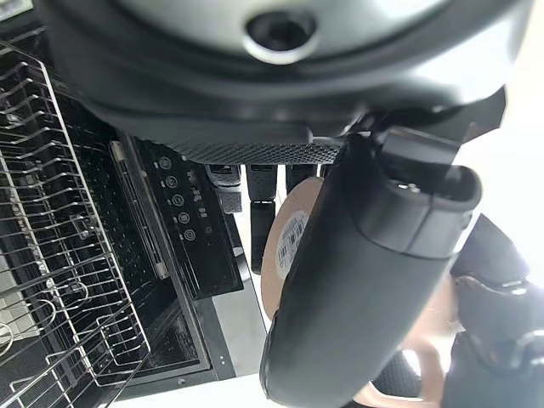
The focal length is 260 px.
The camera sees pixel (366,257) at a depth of 6.1 cm.
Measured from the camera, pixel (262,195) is 15.1 cm away.
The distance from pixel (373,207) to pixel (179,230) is 37.6 cm.
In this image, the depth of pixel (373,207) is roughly 5.6 cm.
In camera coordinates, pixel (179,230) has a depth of 38.7 cm.
